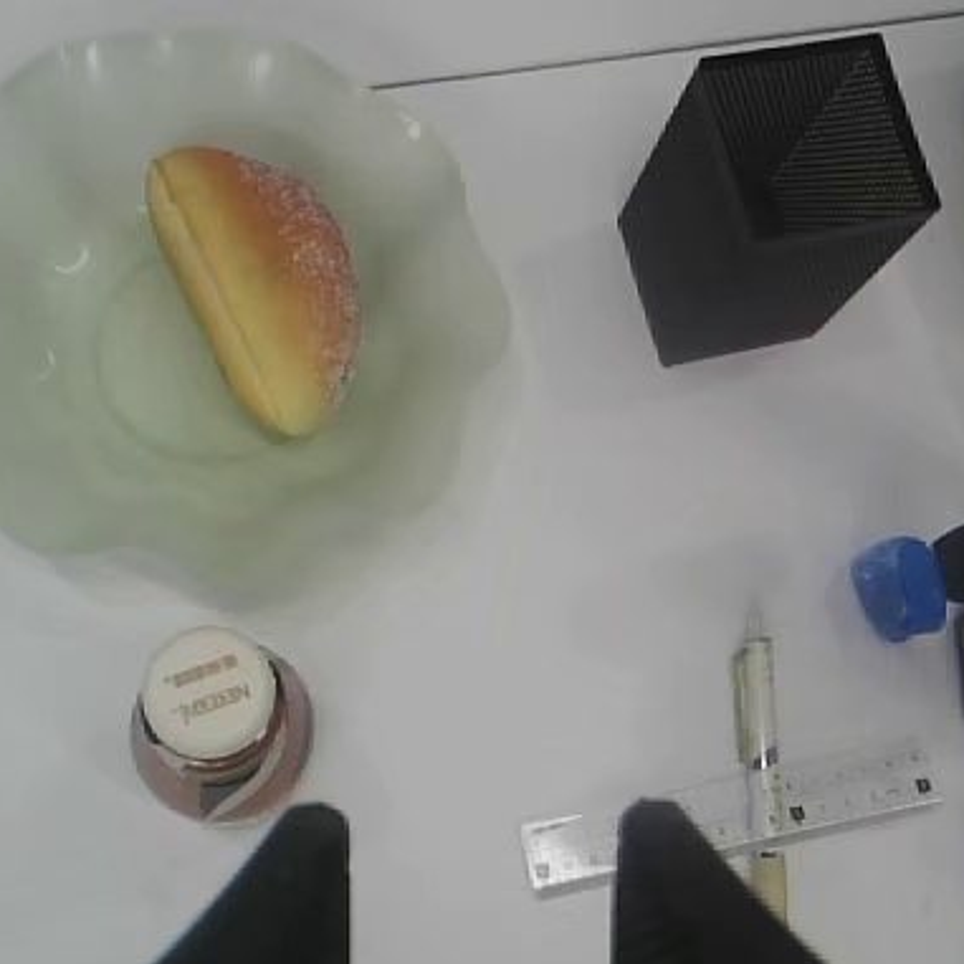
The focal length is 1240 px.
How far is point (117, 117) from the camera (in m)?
0.48
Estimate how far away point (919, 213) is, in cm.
43.4
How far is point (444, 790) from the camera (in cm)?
47.3
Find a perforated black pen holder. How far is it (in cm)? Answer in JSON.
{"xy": [783, 183], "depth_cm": 53.5}
